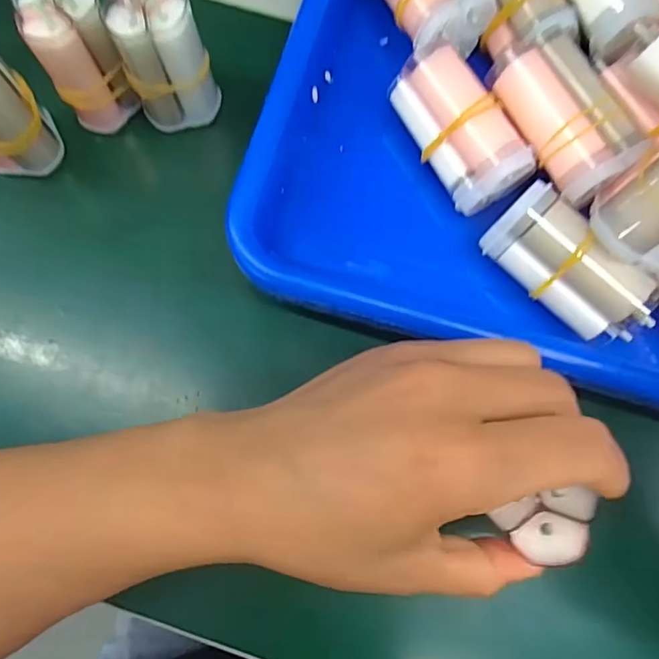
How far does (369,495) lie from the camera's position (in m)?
0.140

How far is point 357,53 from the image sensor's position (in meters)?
0.259

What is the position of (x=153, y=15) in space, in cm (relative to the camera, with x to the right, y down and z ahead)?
(-7.0, -12.4, 21.2)

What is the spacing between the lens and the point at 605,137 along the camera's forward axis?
0.681 feet

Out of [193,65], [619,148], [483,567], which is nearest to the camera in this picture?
[483,567]

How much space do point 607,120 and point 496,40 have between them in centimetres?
6.8

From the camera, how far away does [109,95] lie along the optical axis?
247mm

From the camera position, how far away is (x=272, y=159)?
22.8 cm

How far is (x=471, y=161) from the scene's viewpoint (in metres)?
0.221

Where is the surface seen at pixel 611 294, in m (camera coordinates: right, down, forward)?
(0.107, -0.013, 0.209)

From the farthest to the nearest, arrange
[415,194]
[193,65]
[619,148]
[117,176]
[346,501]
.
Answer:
[117,176]
[415,194]
[193,65]
[619,148]
[346,501]

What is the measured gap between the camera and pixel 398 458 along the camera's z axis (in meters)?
0.138

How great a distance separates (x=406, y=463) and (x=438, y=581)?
57mm

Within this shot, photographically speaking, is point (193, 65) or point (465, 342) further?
point (193, 65)

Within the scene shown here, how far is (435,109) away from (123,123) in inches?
5.98

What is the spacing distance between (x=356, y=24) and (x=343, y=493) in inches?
8.67

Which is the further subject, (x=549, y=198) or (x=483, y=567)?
(x=549, y=198)

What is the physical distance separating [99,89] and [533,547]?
25.7 cm

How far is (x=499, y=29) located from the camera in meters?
0.241

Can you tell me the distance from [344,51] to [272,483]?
0.672 ft

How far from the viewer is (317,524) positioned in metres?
0.147

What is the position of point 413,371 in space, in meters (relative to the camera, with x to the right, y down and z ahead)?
(0.023, 0.012, 0.150)

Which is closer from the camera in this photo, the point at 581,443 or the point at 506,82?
the point at 581,443
